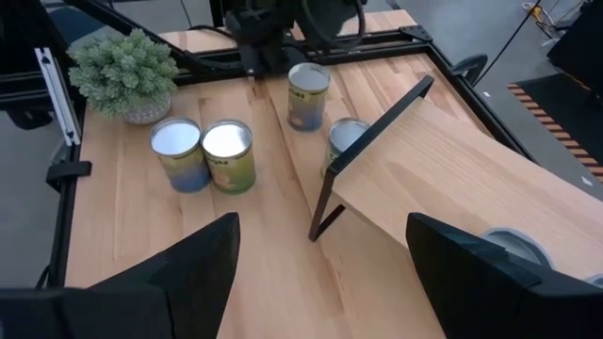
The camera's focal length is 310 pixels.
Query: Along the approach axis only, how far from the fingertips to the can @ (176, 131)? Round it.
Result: roughly 31 centimetres
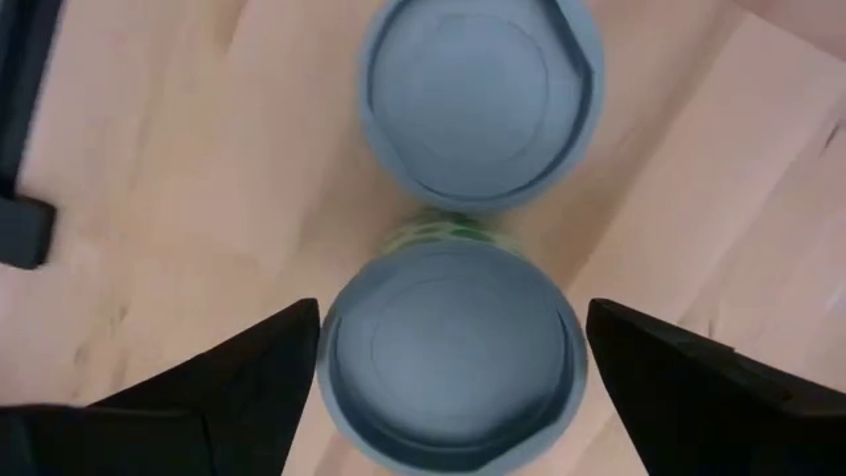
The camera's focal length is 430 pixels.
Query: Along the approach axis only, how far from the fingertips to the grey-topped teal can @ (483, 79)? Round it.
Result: roughly 2 centimetres
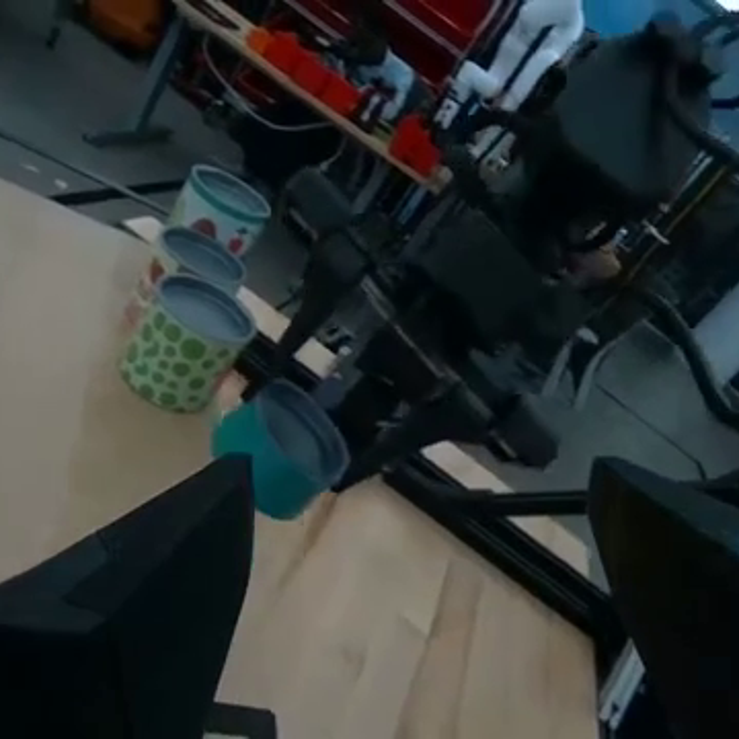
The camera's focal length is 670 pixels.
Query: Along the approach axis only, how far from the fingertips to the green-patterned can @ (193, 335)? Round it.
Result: roughly 26 centimetres
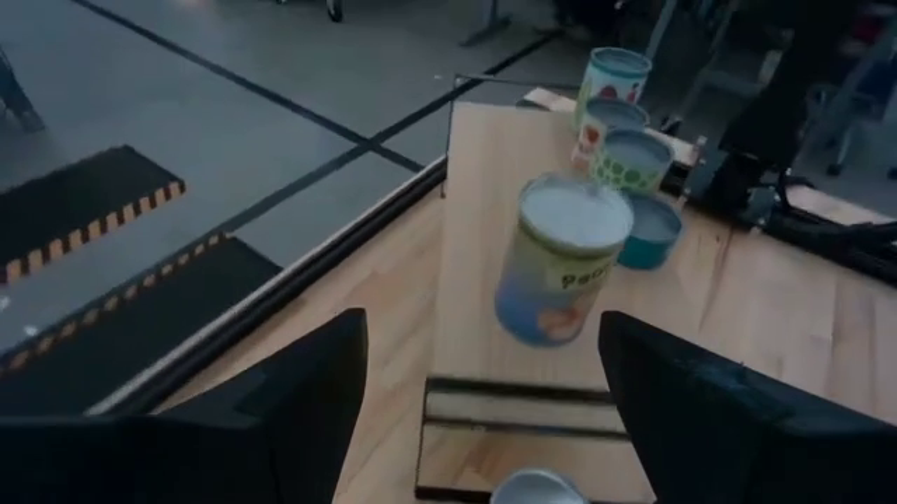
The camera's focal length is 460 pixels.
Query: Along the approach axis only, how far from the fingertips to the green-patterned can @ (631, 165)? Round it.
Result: roughly 29 centimetres
